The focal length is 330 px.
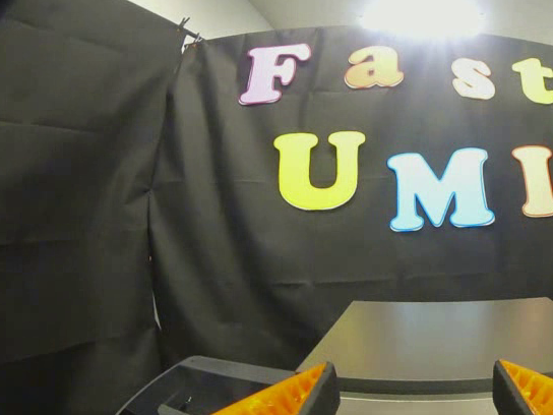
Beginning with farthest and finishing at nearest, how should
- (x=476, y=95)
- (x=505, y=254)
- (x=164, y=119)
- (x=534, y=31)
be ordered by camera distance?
(x=534, y=31) → (x=164, y=119) → (x=476, y=95) → (x=505, y=254)

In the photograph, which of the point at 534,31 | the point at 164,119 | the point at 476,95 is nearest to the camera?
the point at 476,95

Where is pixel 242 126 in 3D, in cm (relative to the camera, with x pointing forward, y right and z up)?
(125.1, -15.0, 34.5)

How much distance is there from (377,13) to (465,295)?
8.689 ft

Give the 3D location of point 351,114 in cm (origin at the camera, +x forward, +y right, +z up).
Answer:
(117.9, 25.4, 39.7)

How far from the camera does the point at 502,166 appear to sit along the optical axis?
93.2 centimetres

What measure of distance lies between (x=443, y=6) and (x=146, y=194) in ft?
8.632

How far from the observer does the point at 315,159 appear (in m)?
1.185

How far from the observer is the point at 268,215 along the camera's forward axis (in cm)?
118.0

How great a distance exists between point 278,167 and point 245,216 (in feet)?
0.745

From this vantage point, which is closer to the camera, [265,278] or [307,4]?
[265,278]

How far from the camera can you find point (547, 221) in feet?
2.749

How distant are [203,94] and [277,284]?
89.6cm

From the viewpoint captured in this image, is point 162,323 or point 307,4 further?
point 307,4

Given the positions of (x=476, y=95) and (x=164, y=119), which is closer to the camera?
(x=476, y=95)

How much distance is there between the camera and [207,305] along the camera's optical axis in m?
1.124

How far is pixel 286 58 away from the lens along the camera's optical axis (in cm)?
128.0

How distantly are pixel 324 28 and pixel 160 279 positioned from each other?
4.263ft

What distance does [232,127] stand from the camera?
1248mm

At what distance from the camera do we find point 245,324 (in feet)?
3.604

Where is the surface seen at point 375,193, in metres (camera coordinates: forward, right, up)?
(1.102, 0.336, 0.055)

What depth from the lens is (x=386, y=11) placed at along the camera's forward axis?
2.276m

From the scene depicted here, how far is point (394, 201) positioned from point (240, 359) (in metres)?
0.835
